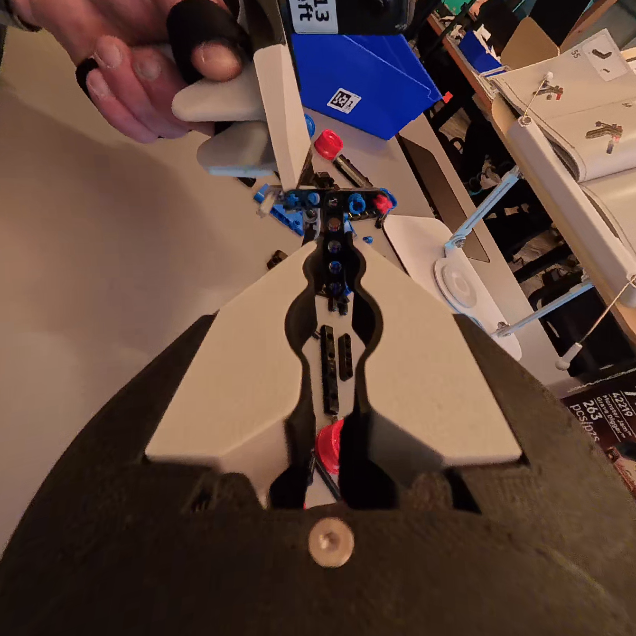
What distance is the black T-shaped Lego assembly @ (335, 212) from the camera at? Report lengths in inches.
5.3 in
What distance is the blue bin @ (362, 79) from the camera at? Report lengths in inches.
17.7 in
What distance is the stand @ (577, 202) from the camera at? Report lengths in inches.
12.5 in
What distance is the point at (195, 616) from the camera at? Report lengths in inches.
1.9 in
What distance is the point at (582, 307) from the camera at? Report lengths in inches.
50.6 in
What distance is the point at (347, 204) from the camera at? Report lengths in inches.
5.2 in
